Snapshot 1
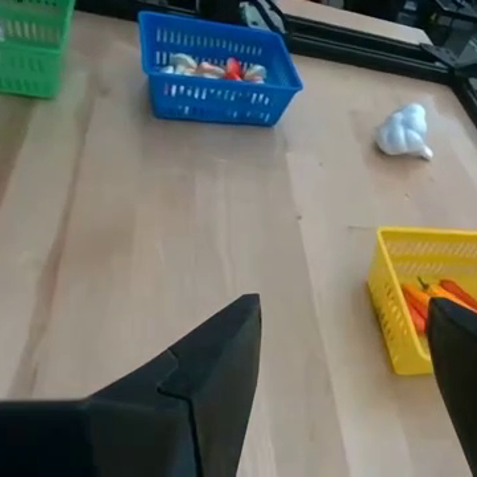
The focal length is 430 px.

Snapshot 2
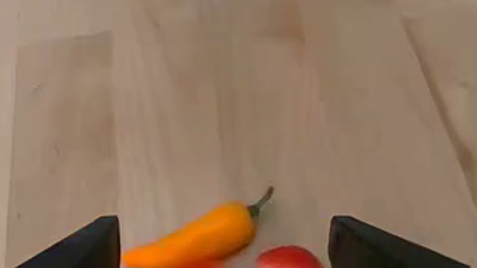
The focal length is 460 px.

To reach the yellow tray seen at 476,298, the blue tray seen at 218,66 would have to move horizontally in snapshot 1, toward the right.
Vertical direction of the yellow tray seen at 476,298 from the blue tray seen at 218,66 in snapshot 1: down
